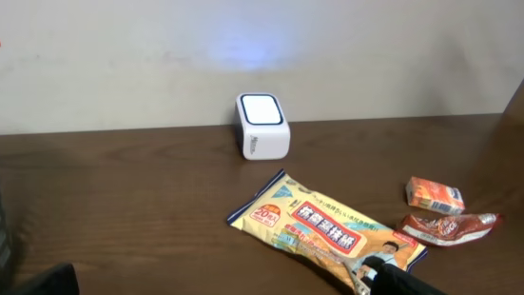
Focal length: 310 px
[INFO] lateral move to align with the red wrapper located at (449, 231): 0.306 metres to the right
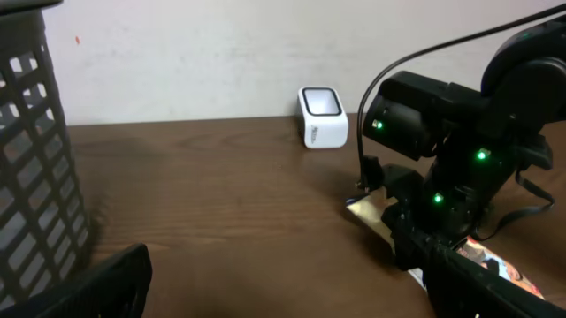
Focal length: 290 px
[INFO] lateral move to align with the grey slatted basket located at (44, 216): 0.204 metres to the left
